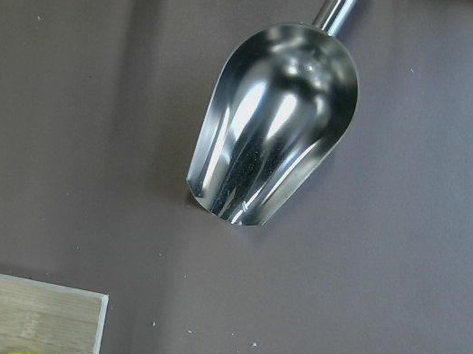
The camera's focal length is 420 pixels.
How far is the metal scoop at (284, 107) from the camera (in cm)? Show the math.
Actual size: about 9.5 cm
Opposite edges: (218, 79), (343, 132)
Size in the image = sqrt((343 - 218)^2 + (132 - 79)^2) = 136 px
Distance = focal length * actual size / size in the image = 420 * 9.5 / 136 = 29.3 cm
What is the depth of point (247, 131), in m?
0.305
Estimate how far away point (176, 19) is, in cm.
33.3
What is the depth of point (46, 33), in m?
0.339
